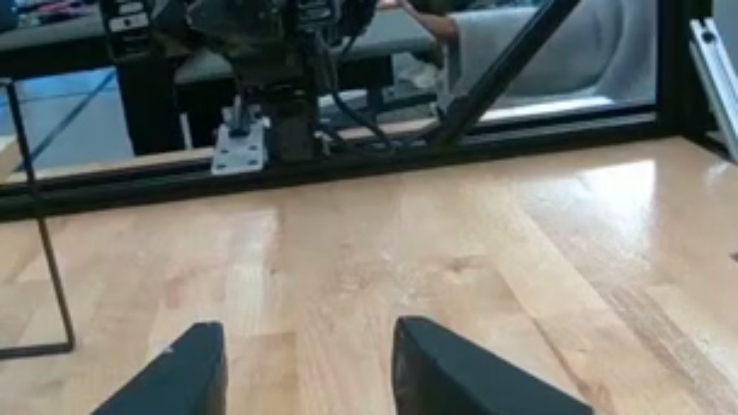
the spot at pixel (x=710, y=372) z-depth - 428 millimeters.
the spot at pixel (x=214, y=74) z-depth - 1053 millimeters.
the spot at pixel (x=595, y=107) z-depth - 843 millimeters.
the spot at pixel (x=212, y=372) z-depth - 86 millimeters.
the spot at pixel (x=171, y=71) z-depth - 1061 millimeters.
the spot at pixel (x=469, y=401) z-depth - 82 millimeters.
